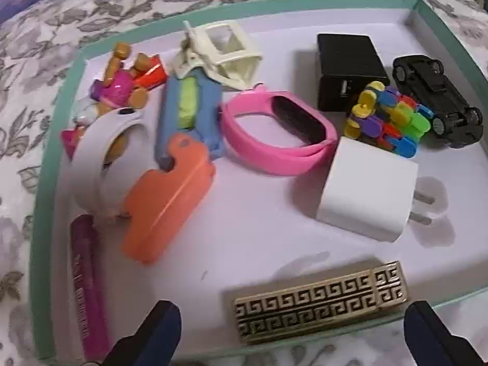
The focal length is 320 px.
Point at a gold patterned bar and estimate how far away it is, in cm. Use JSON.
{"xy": [320, 304], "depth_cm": 13.9}
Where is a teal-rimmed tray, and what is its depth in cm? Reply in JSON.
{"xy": [47, 173], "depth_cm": 15.7}
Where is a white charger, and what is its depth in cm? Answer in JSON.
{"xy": [367, 194], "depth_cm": 14.5}
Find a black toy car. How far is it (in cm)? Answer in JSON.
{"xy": [440, 100], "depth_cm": 17.2}
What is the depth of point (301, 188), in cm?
17.6
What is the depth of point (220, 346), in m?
0.15
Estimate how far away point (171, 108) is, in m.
0.18
